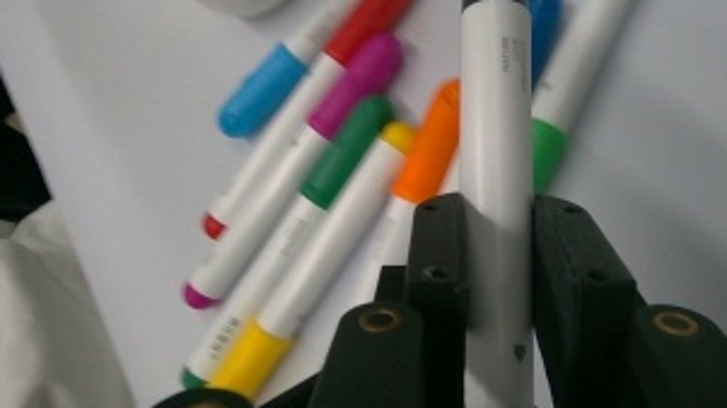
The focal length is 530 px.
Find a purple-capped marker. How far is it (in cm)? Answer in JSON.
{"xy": [370, 71], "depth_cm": 20.4}
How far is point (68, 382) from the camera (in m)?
0.310
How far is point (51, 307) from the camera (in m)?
0.335
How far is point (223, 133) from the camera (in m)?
0.248
